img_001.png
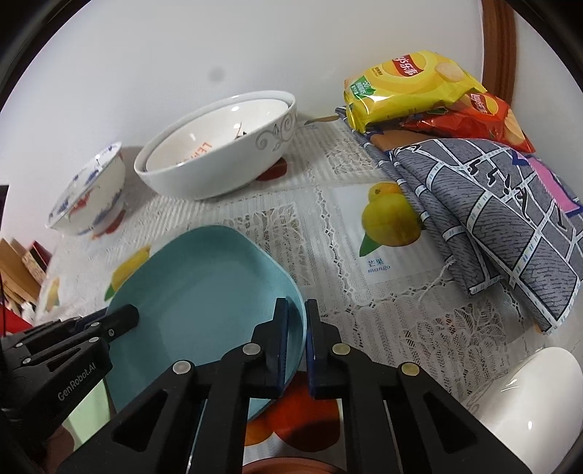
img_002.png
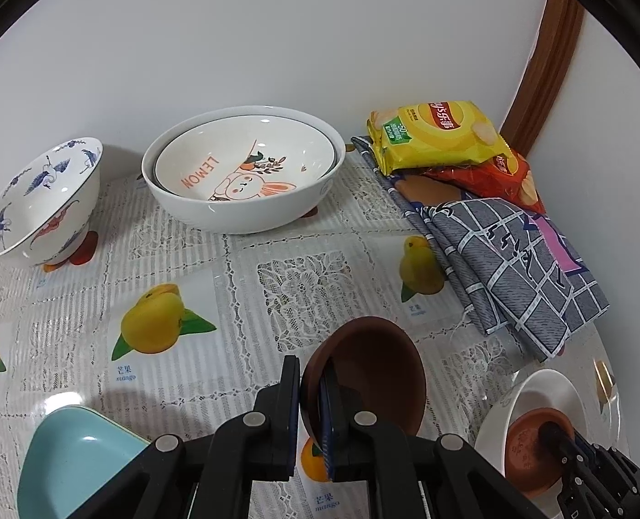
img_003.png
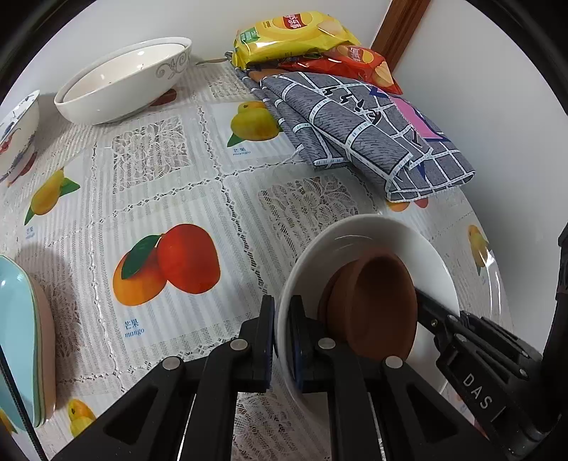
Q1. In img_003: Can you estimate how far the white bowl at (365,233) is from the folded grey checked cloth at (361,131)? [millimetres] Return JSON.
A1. {"value_mm": 85}

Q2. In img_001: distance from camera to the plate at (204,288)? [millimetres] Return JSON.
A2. {"value_mm": 152}

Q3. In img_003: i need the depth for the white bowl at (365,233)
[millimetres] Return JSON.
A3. {"value_mm": 123}

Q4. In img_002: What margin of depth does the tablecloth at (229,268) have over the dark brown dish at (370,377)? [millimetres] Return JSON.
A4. {"value_mm": 101}

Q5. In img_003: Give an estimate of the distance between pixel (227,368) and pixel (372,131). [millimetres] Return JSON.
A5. {"value_mm": 175}

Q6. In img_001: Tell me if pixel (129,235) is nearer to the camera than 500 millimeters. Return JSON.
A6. {"value": true}

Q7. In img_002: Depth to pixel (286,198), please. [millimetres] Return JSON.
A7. {"value_mm": 207}

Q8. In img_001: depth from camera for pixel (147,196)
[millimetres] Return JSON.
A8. {"value_mm": 269}

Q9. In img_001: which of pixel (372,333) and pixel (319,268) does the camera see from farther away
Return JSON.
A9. {"value": "pixel (319,268)"}

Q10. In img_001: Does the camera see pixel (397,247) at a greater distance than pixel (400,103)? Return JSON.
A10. {"value": false}

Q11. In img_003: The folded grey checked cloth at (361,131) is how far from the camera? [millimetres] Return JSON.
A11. {"value_mm": 143}

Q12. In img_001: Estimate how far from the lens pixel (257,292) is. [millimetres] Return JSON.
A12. {"value_mm": 140}

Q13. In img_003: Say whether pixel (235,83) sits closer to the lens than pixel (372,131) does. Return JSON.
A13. {"value": false}

